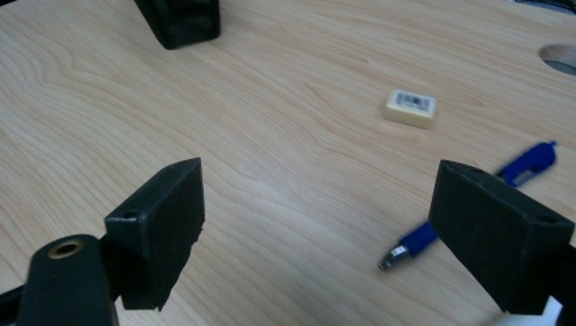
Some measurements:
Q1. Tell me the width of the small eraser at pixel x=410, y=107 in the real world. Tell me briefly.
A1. 3.1 cm, roughly.

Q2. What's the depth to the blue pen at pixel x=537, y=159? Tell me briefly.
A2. Around 17.9 cm.

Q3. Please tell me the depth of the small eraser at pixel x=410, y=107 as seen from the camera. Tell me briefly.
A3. Somewhere near 20.6 cm.

